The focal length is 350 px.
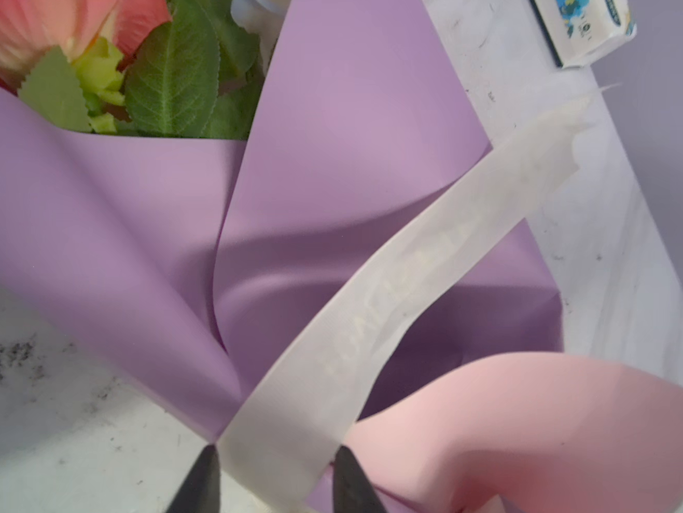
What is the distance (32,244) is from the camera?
2.92 inches

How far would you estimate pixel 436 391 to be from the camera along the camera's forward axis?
0.116 metres

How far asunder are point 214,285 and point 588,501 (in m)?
0.146

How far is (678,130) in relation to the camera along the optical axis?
572mm

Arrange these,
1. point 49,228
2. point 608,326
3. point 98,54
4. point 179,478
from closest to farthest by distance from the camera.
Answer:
point 49,228 < point 98,54 < point 179,478 < point 608,326

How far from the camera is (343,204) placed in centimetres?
14.0

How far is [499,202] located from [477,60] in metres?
0.305

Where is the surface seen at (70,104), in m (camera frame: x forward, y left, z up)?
(0.107, 0.093, 0.049)

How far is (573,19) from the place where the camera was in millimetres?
467

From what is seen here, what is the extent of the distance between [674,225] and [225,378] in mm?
703

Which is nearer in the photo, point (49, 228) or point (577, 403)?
point (49, 228)

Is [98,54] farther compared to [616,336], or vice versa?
[616,336]

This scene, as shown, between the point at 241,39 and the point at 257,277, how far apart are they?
0.295 ft

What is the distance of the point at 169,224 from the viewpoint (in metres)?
0.128

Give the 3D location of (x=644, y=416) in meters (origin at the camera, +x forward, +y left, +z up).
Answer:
(0.116, -0.085, -0.043)

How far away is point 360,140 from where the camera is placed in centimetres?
13.2

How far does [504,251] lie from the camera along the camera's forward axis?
14.7 cm

